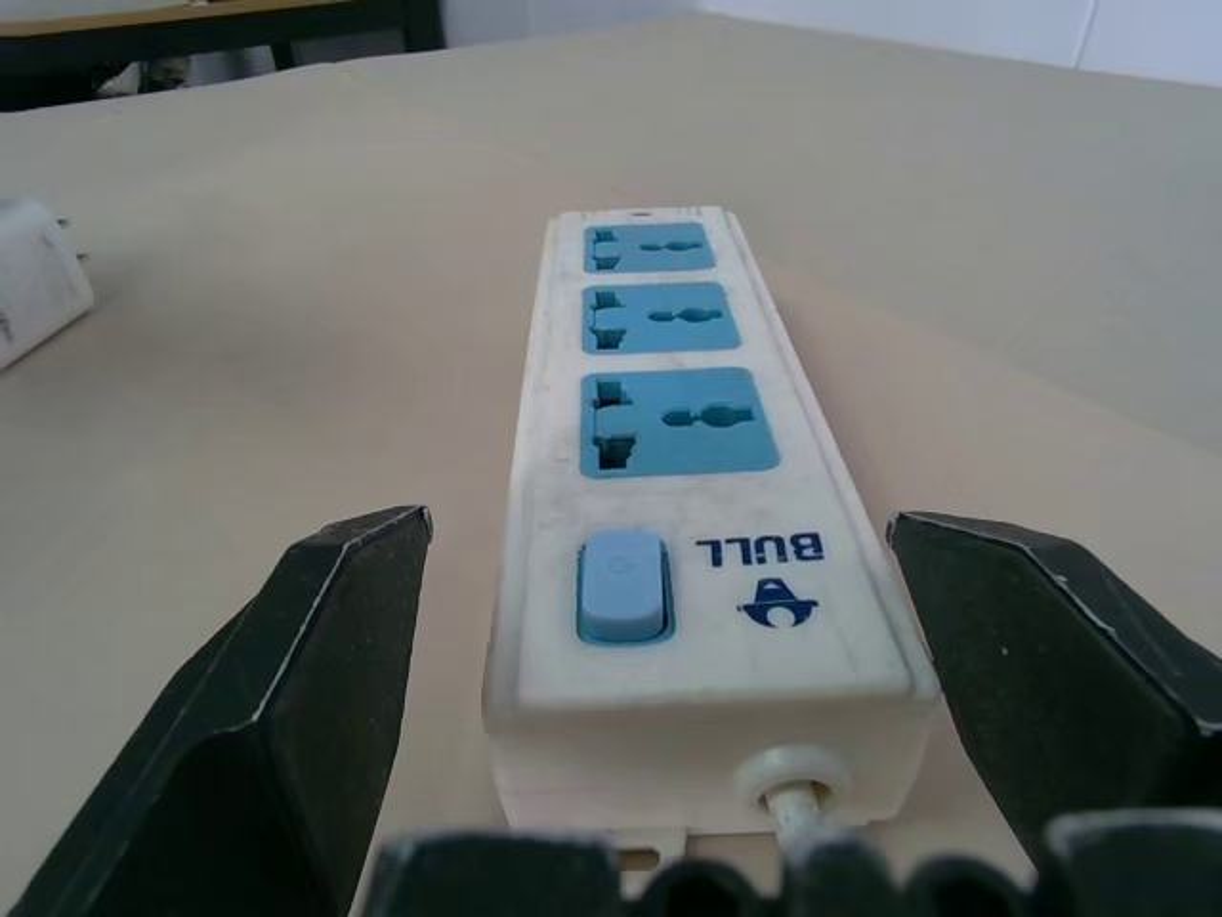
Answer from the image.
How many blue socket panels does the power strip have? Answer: Three
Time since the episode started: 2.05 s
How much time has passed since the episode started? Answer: 2.05 s
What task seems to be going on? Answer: Possibly plugging a charger into a power strip
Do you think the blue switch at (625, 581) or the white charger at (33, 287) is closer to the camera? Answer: The blue switch
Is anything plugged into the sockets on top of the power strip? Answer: No, nothing is.
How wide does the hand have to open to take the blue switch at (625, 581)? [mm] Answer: 12 mm
